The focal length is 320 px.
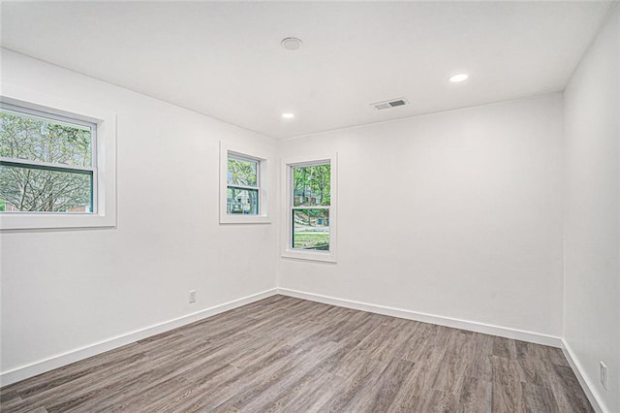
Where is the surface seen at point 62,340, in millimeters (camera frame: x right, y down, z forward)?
(-2034, 1103, 2652)

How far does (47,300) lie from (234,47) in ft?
8.06

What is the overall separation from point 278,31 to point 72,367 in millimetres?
3045

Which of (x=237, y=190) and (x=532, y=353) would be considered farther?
(x=237, y=190)

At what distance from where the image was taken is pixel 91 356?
9.20 feet

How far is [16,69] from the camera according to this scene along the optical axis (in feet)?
7.98

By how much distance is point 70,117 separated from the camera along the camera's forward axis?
281cm

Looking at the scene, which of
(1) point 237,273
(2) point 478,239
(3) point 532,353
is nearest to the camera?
(3) point 532,353

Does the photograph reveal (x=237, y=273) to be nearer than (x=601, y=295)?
No

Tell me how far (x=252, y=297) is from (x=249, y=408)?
249cm

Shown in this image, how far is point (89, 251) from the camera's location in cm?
282

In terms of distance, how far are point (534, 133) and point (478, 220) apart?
3.36ft

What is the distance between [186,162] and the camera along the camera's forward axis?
3.68 meters

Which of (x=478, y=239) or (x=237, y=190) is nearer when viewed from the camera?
(x=478, y=239)

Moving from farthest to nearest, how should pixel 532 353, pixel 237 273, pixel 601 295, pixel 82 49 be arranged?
pixel 237 273 → pixel 532 353 → pixel 82 49 → pixel 601 295

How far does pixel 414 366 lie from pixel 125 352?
2541 millimetres

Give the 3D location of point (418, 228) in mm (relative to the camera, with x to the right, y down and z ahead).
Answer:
(1305, 263, 3898)

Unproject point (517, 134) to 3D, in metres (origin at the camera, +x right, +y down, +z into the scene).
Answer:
(2.14, -0.74, 3.33)

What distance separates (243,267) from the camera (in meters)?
4.45

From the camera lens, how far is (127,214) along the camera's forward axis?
310cm

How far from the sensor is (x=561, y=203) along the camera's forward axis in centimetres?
312

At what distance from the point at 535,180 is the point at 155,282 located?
3999 mm

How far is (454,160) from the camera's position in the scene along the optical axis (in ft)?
12.1
